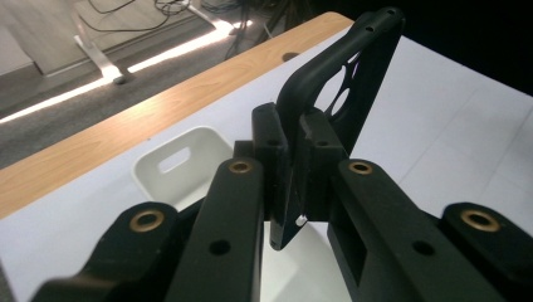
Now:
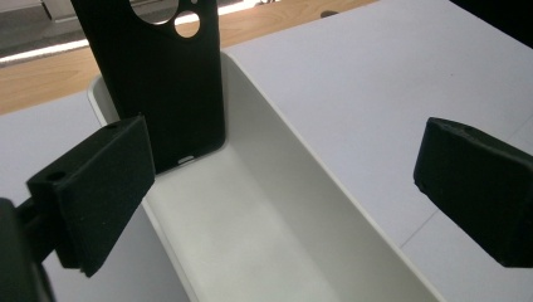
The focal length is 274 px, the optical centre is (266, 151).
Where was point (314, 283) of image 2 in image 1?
[294, 272]
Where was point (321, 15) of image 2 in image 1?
[283, 58]
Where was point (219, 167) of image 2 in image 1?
hidden
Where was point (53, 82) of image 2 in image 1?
[84, 154]
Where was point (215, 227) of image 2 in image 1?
hidden
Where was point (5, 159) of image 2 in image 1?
[70, 220]
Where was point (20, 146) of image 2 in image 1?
[77, 209]
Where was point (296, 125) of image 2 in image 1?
hidden
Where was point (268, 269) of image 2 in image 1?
[262, 268]
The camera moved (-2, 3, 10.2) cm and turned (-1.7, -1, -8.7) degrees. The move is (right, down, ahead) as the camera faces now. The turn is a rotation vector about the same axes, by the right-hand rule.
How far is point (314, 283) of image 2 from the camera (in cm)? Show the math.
Match in image 1: (294, 272)
Lens distortion: small
Corrected for the turn = (294, 272) rotated by (1.7, 1, 8.7) degrees = (281, 266)
Disparity in x = 281 - 314 = -33 px
Pixels from centre = 281 - 266 = 15 px
Depth = (focal length * move right - pixels from centre * move ahead) / disparity = (274 * (-2) - 15 * 10.2) / (-33) = (-548 - 153) / (-33) = -701 / (-33) = 21.2 cm
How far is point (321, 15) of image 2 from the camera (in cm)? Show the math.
Match in image 1: (283, 58)
Lens distortion: small
Corrected for the turn = (283, 58) rotated by (1.7, 1, 8.7) degrees = (303, 53)
Disparity in y = 53 - 15 = 38 px
Pixels from centre = 53 - 151 = -98 px
Depth = (focal length * move down - pixels from centre * move ahead) / disparity = (274 * 3 - (-98) * 10.2) / 38 = (822 - (-999.6)) / 38 = 1821.6 / 38 = 47.9 cm
